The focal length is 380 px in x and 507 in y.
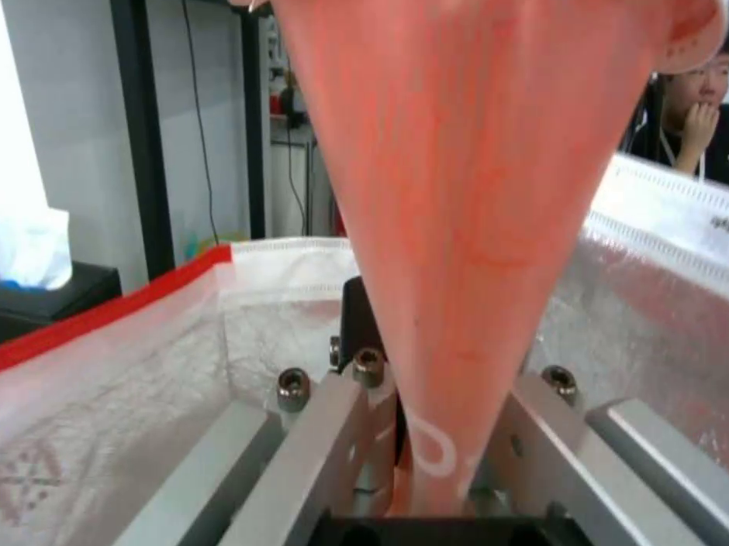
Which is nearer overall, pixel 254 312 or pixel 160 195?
pixel 254 312

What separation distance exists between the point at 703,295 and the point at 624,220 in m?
0.040

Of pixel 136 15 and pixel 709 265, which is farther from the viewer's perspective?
pixel 136 15

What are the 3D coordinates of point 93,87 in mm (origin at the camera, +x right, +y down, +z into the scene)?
(-495, -254, 681)

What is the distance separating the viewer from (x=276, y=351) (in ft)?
0.689

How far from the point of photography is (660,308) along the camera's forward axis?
0.177 m

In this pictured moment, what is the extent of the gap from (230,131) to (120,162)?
0.372 metres

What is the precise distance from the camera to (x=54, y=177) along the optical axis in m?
0.634

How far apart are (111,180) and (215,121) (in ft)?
1.077

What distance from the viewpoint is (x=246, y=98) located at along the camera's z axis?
1.152m

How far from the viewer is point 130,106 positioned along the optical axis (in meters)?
0.677

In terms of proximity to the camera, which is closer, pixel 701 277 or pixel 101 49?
pixel 701 277

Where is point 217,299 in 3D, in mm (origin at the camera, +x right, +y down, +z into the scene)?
(-75, 10, 191)

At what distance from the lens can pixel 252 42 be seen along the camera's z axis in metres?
1.105

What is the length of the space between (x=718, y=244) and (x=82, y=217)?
862 millimetres

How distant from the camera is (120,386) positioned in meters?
0.163

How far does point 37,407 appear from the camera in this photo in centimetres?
14.1
